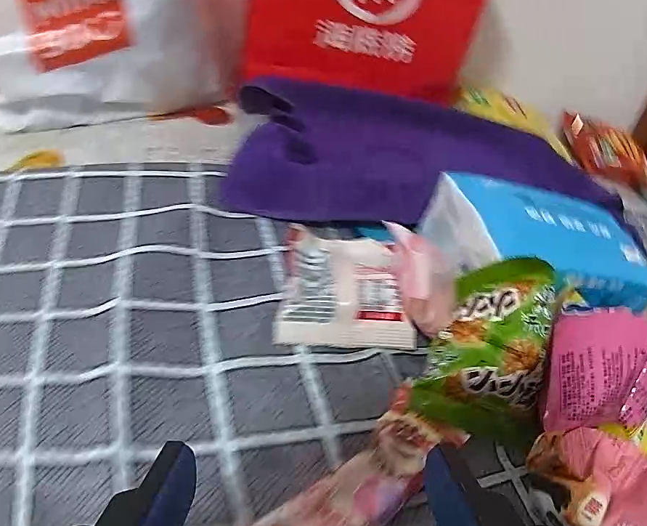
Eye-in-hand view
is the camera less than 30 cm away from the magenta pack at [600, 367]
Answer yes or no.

yes

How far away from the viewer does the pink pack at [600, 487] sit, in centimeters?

13 cm

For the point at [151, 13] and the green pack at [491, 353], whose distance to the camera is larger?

the point at [151, 13]

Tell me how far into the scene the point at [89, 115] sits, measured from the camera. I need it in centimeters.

36 cm

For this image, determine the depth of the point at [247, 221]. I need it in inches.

11 in

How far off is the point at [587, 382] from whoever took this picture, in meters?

0.17 m

